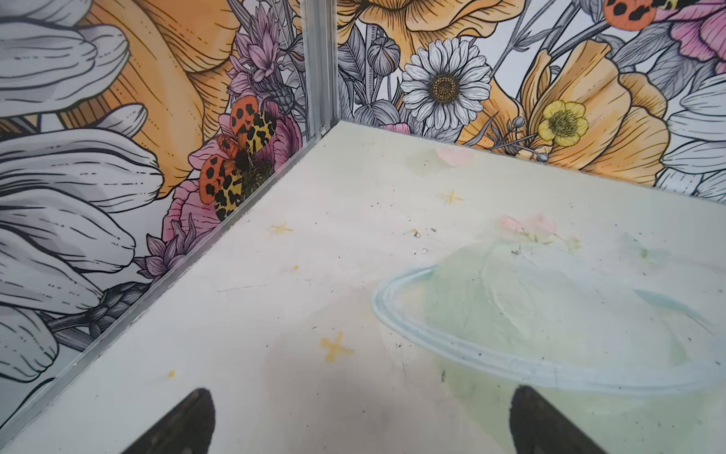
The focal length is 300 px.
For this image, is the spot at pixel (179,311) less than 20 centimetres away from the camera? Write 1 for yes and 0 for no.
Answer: 0
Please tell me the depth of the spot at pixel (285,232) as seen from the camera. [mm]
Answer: 310
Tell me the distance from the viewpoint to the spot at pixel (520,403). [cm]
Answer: 9
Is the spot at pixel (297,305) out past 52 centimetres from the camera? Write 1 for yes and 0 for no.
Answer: 0
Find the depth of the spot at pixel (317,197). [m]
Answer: 0.35
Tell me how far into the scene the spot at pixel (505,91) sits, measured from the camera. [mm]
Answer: 428
